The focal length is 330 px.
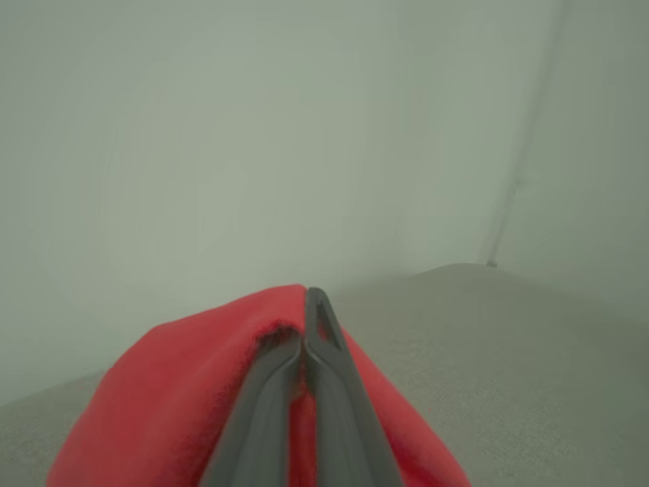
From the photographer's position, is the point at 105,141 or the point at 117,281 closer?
the point at 105,141

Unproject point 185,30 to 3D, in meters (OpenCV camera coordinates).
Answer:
(-0.129, -0.197, 0.314)

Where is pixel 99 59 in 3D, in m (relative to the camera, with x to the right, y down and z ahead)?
(-0.192, -0.158, 0.281)

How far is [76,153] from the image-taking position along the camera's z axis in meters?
0.292

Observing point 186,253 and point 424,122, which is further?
point 424,122

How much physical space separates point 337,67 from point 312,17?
0.064m

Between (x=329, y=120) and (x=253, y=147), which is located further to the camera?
(x=329, y=120)

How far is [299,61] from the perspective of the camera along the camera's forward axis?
40.0cm

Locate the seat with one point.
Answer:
[542,352]

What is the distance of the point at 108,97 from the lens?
0.295 metres

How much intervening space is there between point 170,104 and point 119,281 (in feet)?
0.642

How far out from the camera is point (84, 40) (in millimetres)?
269

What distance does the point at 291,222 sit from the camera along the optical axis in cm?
47.6

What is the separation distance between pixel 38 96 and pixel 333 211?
0.366 metres

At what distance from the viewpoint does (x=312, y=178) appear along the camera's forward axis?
0.473m

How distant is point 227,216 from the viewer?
40.9 cm

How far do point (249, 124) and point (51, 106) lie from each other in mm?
187

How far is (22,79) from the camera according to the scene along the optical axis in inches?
9.98
